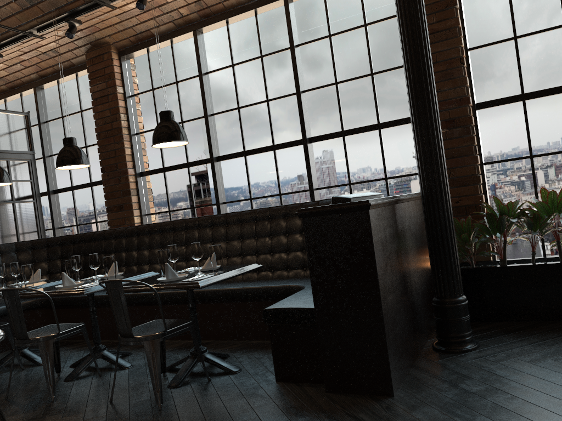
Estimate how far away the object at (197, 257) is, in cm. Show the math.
Opposite edges: (195, 241), (199, 275)
Physical size ≈ 25.9 cm
Size in pixels = √((199 - 195)² + (275 - 241)²) = 34 px
Focal length ≈ 490 px
Distance = focal length · physical size / size in pixels = 490 · 25.9 / 34 = 373.3 cm
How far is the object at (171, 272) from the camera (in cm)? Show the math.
Opposite edges: (164, 264), (188, 276)
Physical size ≈ 19.4 cm
Size in pixels = √((188 - 164)² + (276 - 264)²) = 27 px
Distance = focal length · physical size / size in pixels = 490 · 19.4 / 27 = 352.1 cm
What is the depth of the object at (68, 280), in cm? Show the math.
Opposite edges: (61, 274), (82, 283)
Physical size ≈ 20.1 cm
Size in pixels = √((82 - 61)² + (283 - 274)²) = 23 px
Distance = focal length · physical size / size in pixels = 490 · 20.1 / 23 = 428.2 cm
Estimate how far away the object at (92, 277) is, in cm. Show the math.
Opposite edges: (82, 280), (105, 275)
Physical size ≈ 22.5 cm
Size in pixels = √((105 - 82)² + (280 - 275)²) = 24 px
Distance = focal length · physical size / size in pixels = 490 · 22.5 / 24 = 459.4 cm
